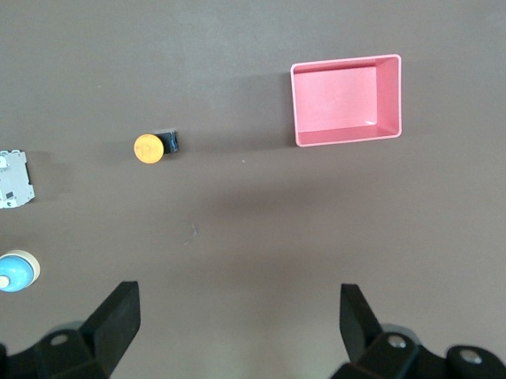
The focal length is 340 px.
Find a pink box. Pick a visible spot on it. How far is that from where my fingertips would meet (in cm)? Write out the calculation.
Where the fingertips would meet: pixel (243, 292), depth ≈ 16.4 cm
Pink box: pixel (347, 100), depth ≈ 51.8 cm
Ahead = object depth − fingertip depth = 51.8 − 16.4 = 35.4 cm
Right of the fingertips ≈ 13.4 cm
Down from the fingertips ≈ -16.3 cm
Straight-line distance = √(ahead² + right² + down²) = √(35.4² + 13.4² + (-16.3)²) = 41.2 cm
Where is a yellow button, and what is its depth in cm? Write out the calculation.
Position in the image: (149, 149)
Opposite edges: (138, 138), (159, 159)
Size in the image = √((159 − 138)² + (159 − 138)²) = 30 px
True size ≈ 3.8 cm
Distance from the camera = focal length × true size ÷ size in the image = 340 × 3.8 ÷ 30 = 43.1 cm
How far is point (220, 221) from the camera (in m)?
0.556
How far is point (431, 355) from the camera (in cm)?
10.6
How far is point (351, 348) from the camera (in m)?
0.128
